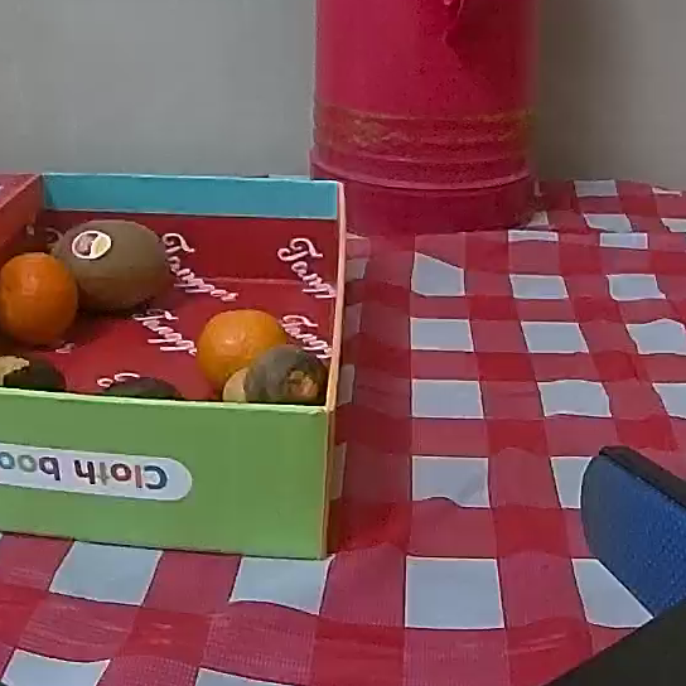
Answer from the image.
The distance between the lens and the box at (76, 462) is 285 mm.
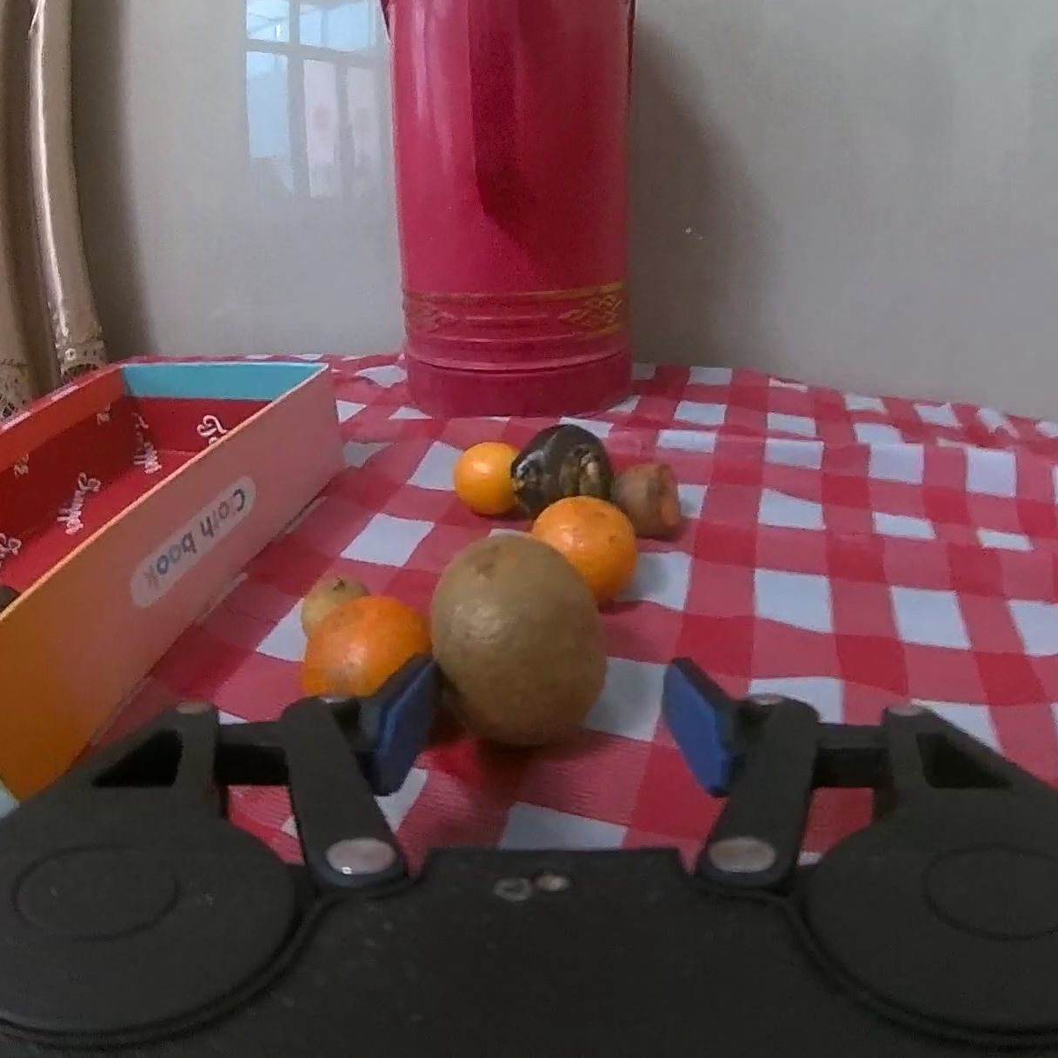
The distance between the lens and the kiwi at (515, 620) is 152 mm.
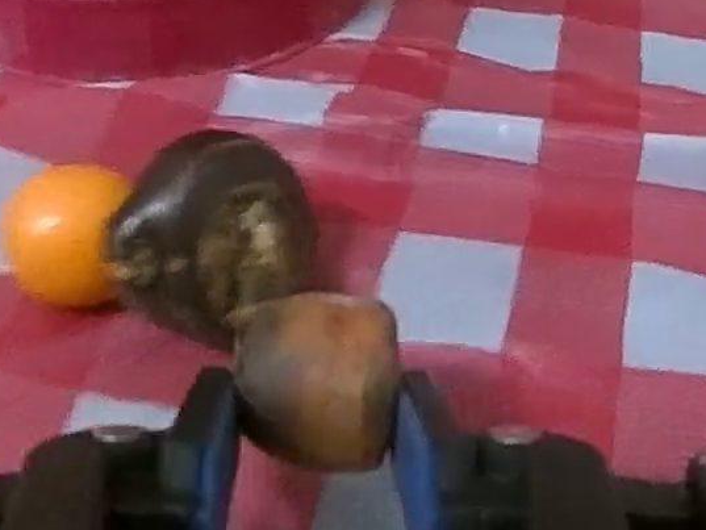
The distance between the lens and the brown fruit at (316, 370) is 128 mm.
